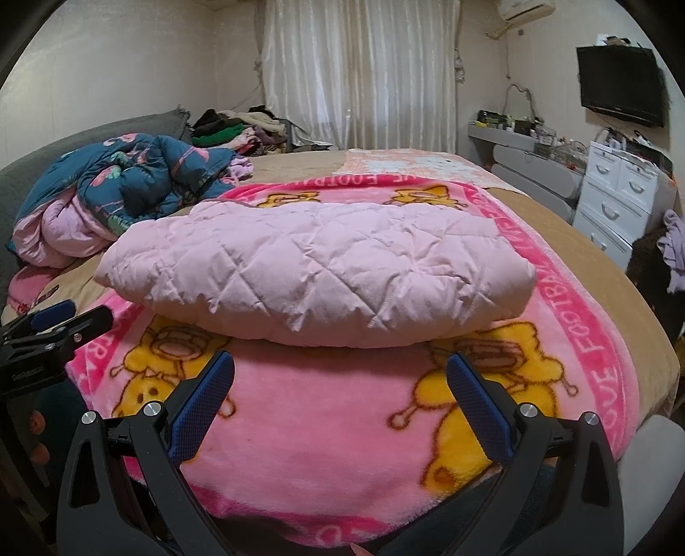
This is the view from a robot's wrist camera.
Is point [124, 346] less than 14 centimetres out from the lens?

Nope

